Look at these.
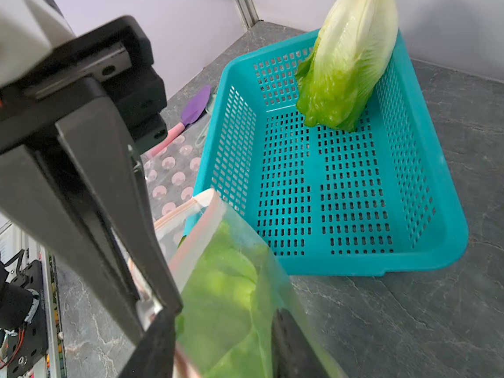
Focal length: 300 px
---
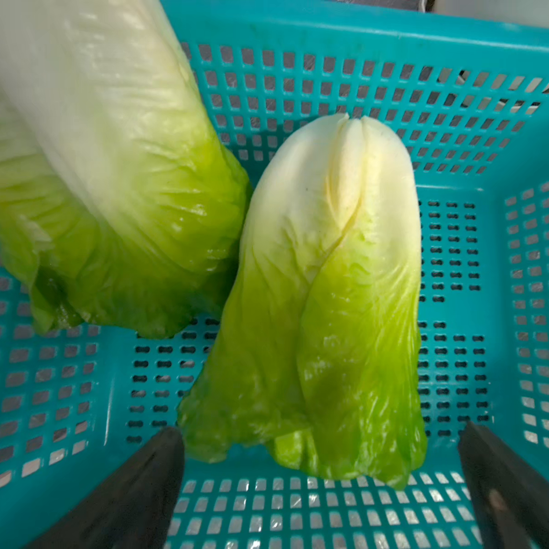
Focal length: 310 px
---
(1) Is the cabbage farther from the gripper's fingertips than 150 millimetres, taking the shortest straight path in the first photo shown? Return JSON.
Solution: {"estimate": true}
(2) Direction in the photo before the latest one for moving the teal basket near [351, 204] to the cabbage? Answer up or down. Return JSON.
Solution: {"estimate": "up"}
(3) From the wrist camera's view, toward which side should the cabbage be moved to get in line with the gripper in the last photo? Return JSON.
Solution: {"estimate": "right"}
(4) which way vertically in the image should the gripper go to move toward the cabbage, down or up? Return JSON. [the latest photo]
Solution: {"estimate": "up"}
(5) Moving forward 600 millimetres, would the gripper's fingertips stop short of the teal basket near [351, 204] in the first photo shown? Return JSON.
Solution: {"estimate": false}
